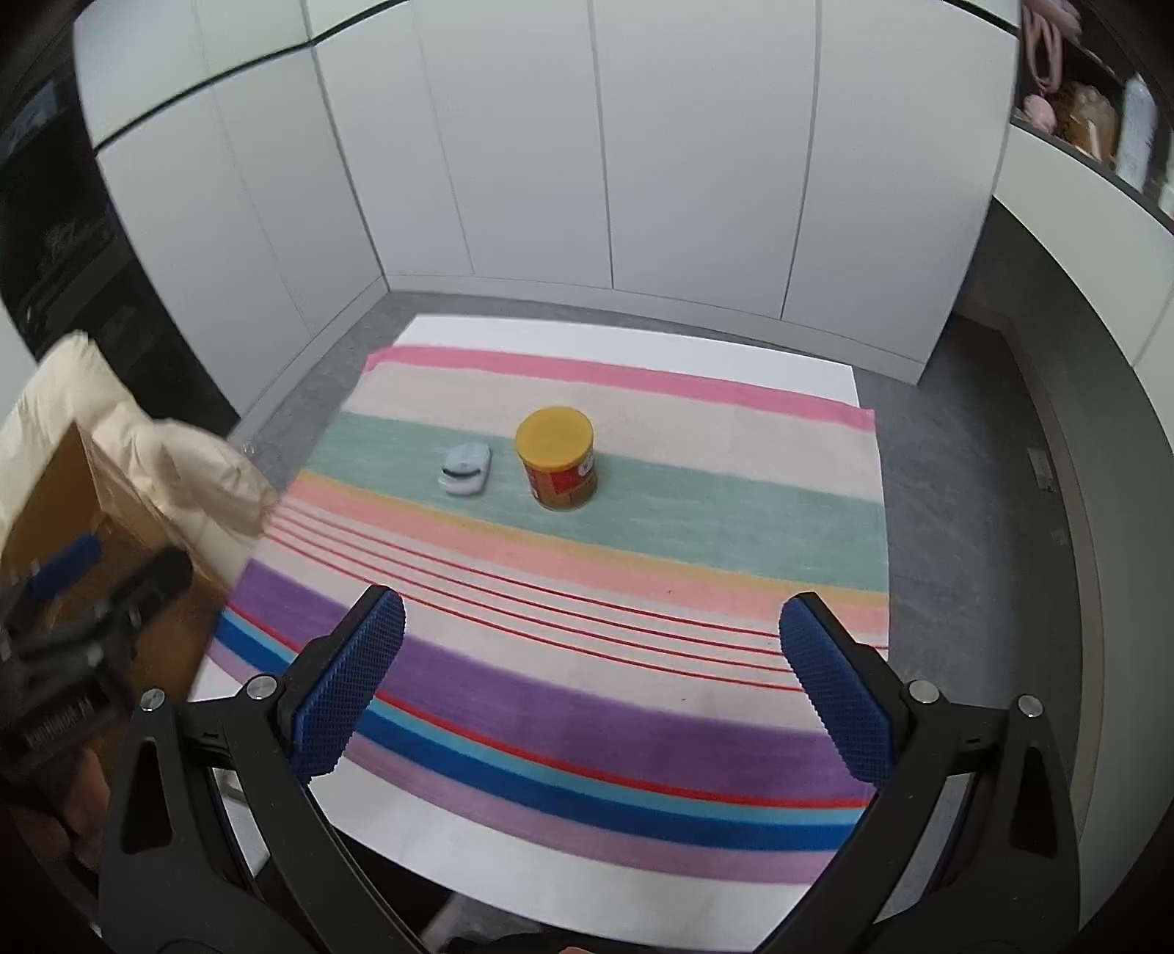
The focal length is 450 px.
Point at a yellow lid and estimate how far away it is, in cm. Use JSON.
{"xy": [552, 439], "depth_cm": 32.4}
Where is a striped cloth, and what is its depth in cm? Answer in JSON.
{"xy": [588, 690], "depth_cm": 27.2}
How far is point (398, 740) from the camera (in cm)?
25.2
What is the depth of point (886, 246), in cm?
78.5
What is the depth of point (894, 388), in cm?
102.3
